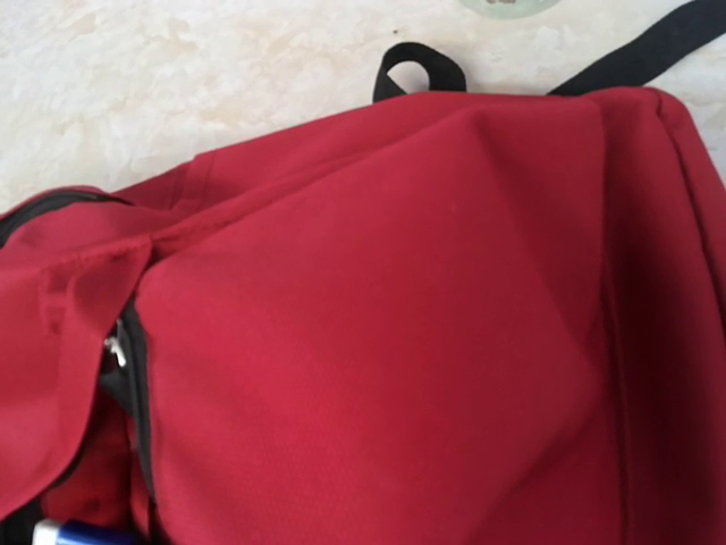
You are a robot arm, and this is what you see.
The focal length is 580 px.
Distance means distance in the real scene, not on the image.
Give me the direct distance from pixel column 658, row 522 to pixel column 160, row 85.
384 mm

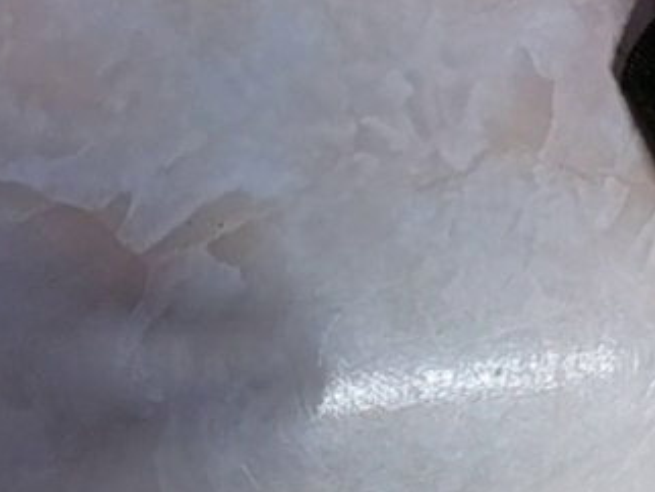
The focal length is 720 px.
Give me the direct distance from pixel column 531, row 127 to pixel column 570, row 462.
77 mm

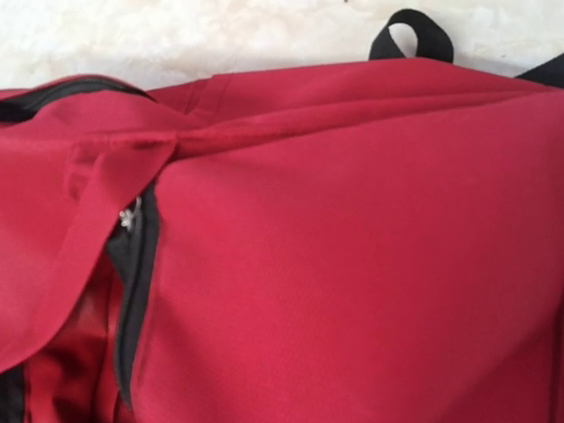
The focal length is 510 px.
Give me the direct distance from pixel column 268, row 65 to pixel column 46, row 154.
178 mm

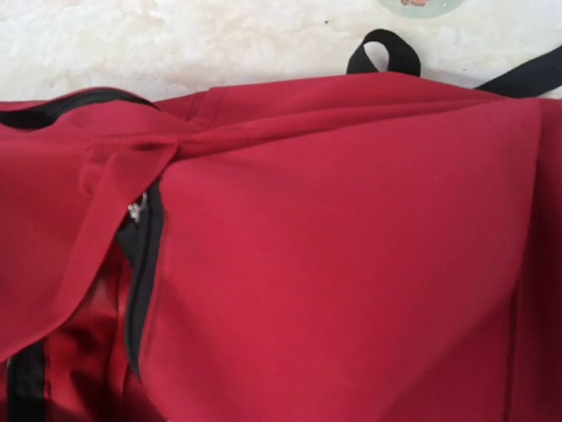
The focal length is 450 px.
Give me the direct distance from pixel column 292, row 52 to pixel column 167, row 202.
222 mm

